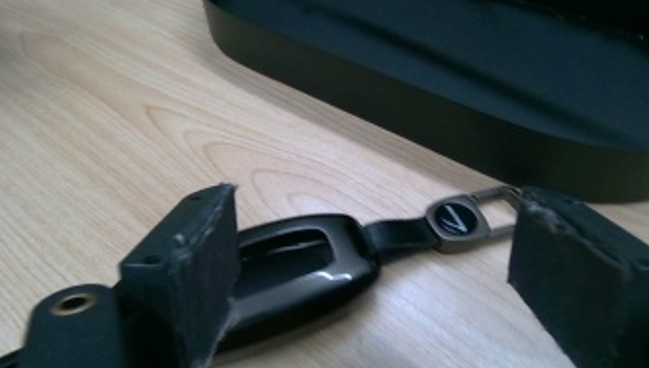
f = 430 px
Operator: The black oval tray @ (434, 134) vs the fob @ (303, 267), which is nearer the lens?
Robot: The fob.
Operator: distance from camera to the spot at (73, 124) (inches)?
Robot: 8.3 in.
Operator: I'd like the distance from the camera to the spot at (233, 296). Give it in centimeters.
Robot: 12.8 cm.
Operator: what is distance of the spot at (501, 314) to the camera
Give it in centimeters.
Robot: 13.6 cm.
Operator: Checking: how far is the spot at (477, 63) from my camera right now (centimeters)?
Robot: 22.9 cm.
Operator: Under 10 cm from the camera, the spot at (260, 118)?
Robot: No.
